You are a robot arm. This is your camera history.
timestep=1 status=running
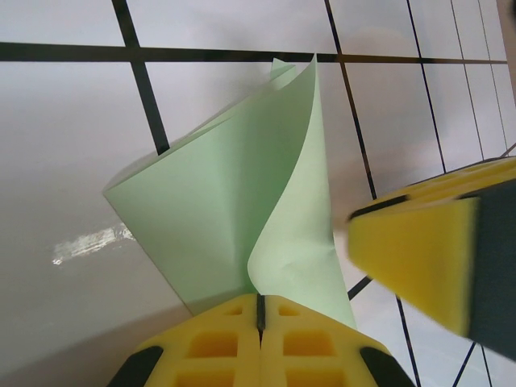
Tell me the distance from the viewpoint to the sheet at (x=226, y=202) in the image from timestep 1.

~9.8 centimeters

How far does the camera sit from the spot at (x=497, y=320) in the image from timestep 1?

~7.6 centimeters

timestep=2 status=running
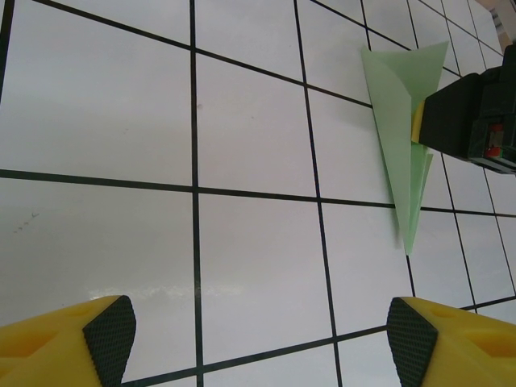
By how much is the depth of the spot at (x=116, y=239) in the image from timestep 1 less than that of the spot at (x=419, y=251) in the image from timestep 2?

22.2 centimeters

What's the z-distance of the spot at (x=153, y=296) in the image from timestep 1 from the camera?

~8.0 centimeters

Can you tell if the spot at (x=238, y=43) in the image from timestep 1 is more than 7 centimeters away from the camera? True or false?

true

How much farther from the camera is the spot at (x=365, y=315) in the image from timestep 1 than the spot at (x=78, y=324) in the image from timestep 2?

6.8 centimeters

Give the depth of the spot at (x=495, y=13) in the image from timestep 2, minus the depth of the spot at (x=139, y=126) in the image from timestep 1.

53.5 centimeters

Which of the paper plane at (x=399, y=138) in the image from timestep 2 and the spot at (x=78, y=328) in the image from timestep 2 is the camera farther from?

the paper plane at (x=399, y=138) in the image from timestep 2

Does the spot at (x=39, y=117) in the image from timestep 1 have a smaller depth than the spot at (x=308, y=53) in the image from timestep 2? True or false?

true

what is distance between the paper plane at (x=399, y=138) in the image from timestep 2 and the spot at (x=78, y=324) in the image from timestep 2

~28.2 centimeters

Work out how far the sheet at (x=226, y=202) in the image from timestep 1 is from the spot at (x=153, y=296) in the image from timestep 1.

~3.4 centimeters

